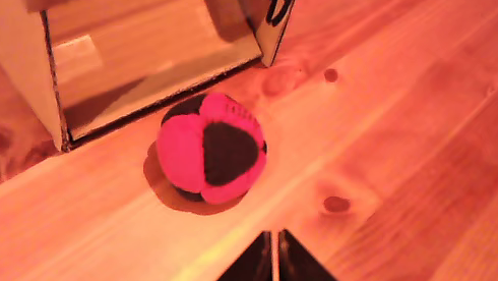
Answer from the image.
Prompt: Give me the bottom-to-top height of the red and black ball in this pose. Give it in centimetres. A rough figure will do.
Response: 4 cm

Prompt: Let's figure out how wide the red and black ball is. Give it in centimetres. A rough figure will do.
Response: 5 cm

